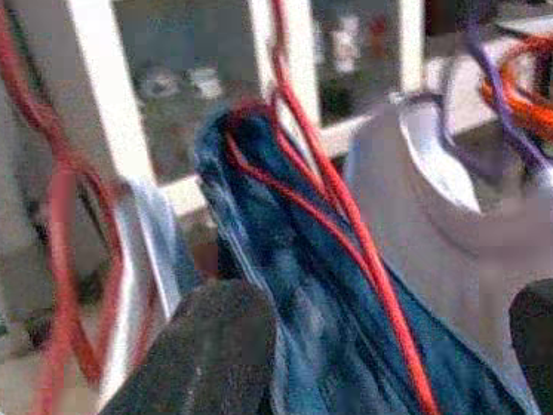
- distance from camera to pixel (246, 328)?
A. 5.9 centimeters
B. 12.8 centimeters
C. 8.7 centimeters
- C.
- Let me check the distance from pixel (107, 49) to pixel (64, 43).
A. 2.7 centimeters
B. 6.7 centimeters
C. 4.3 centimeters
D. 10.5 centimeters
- B.
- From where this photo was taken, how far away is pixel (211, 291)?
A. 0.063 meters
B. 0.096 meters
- B.
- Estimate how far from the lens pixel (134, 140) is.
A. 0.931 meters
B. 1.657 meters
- A.
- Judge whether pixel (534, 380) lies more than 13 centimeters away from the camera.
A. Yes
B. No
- B.
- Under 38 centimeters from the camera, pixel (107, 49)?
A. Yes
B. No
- B.
